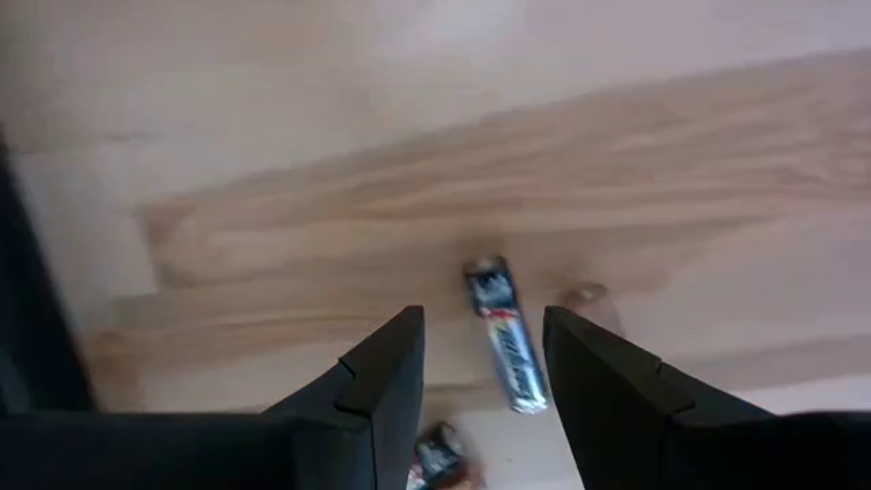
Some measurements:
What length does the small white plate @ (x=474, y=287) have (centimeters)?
Not in frame
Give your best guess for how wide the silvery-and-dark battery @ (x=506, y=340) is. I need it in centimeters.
1.1
